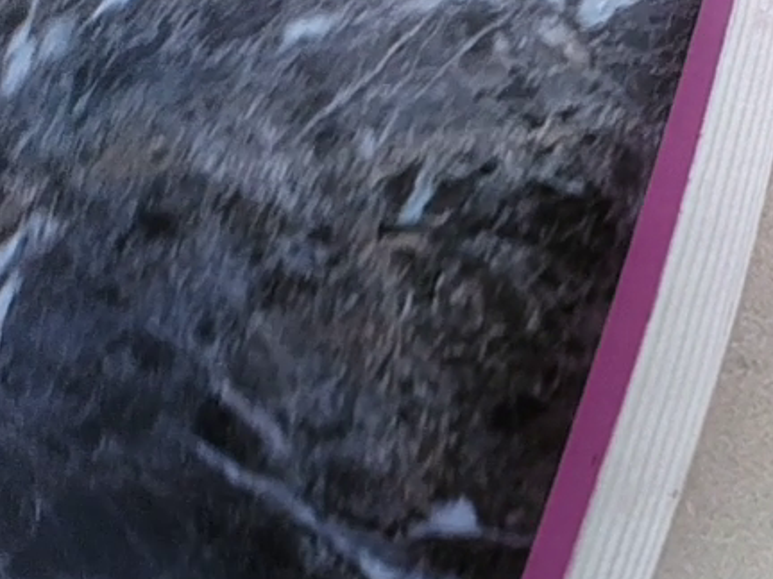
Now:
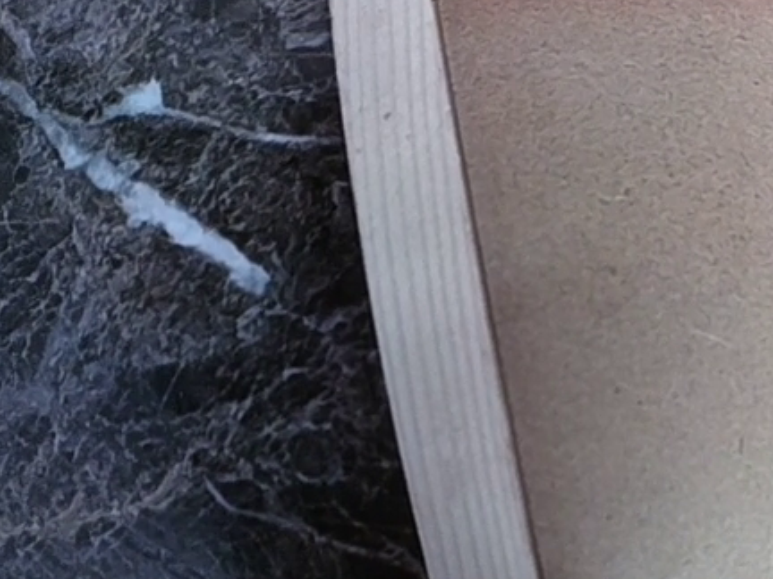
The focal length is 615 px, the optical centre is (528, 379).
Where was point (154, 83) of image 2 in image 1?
[464, 504]
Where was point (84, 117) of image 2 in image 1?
[385, 534]
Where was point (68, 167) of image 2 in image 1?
out of view
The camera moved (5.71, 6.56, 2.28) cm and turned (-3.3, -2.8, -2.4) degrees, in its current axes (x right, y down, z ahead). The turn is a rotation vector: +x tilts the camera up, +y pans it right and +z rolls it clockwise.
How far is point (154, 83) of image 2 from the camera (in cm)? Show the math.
Match in image 1: (464, 504)
Lens distortion: too large to triangulate
Depth: about 8.3 cm
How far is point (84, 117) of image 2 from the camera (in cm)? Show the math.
Match in image 1: (385, 534)
Lens distortion: too large to triangulate
Depth: about 8.1 cm
